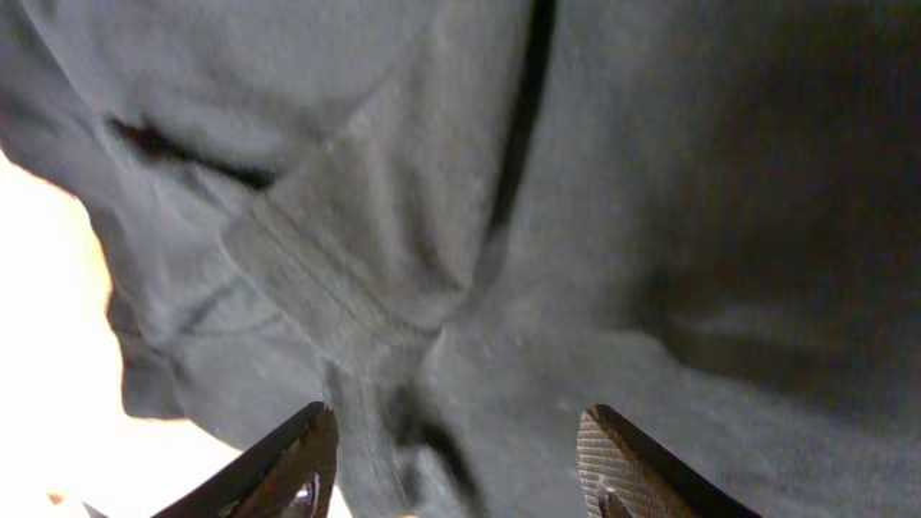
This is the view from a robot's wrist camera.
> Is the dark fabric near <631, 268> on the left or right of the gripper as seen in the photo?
right
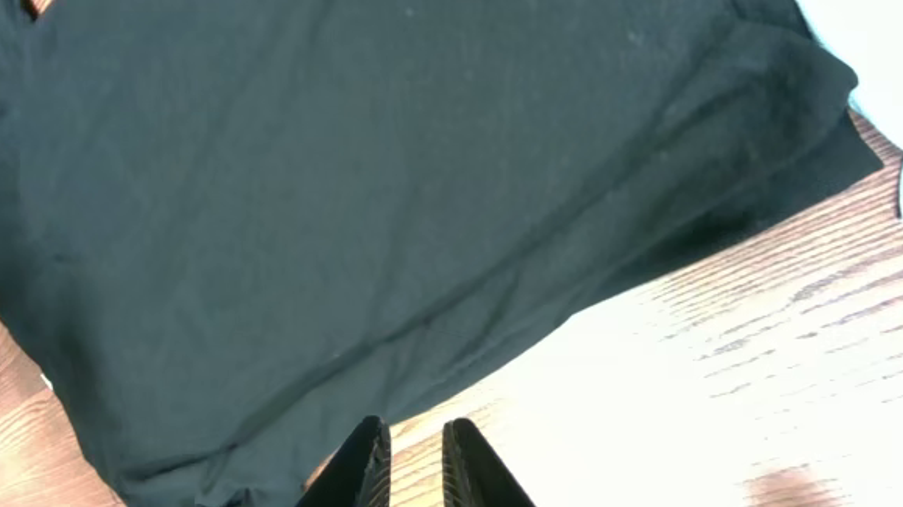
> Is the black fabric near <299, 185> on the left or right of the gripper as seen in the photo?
left
